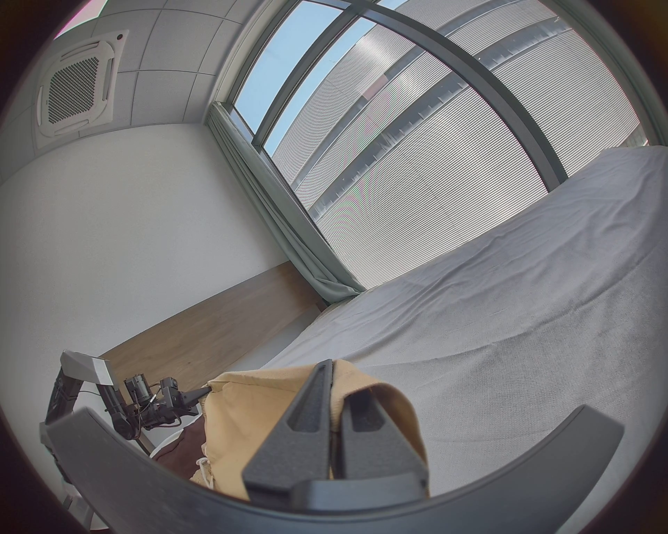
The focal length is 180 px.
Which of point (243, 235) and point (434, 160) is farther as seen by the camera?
point (243, 235)

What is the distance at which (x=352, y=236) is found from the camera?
46.25 inches

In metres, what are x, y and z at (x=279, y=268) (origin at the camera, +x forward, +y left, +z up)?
(1.293, 0.392, -0.006)

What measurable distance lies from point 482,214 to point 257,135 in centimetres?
180.4

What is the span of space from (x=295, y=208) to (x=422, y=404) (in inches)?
48.36

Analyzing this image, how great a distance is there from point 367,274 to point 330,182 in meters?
0.67

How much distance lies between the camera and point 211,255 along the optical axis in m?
1.04

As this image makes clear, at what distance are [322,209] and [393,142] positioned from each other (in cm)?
63.4

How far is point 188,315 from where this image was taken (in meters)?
0.79

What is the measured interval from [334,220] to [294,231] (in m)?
0.30

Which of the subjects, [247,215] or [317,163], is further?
[247,215]

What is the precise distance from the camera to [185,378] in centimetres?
63.7

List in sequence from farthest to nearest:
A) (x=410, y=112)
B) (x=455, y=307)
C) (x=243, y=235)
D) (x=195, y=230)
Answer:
1. (x=243, y=235)
2. (x=195, y=230)
3. (x=410, y=112)
4. (x=455, y=307)

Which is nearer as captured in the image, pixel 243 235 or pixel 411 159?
pixel 411 159

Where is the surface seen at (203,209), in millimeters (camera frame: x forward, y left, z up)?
(1119, 957, 435)

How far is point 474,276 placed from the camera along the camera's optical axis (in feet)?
1.37

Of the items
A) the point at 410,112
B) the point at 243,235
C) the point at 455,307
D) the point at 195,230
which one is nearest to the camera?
the point at 455,307

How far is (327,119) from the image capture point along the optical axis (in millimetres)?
1008

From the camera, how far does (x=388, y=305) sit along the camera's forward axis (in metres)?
0.68

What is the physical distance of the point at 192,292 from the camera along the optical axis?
2.894ft

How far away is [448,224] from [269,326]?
3.902 ft

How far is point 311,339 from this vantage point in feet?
2.77

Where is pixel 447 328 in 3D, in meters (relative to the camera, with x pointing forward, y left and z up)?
(0.317, -0.232, -0.122)
